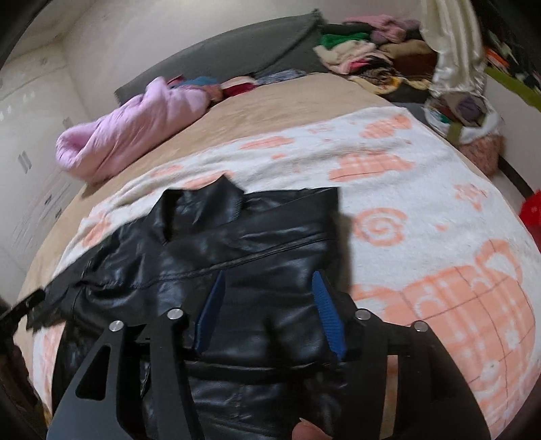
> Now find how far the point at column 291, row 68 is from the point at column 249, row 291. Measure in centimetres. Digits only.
180.4
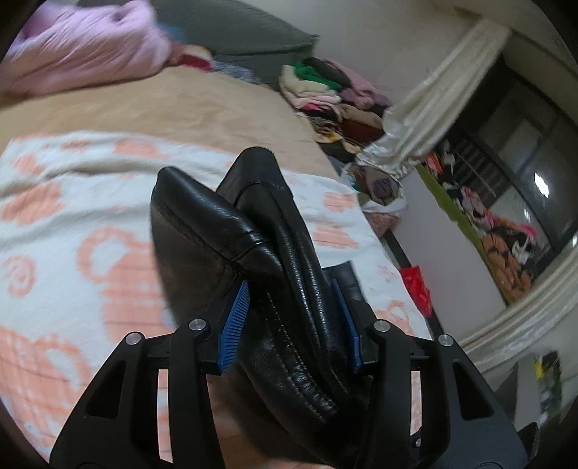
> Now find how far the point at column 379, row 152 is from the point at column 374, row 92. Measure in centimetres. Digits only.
49.4
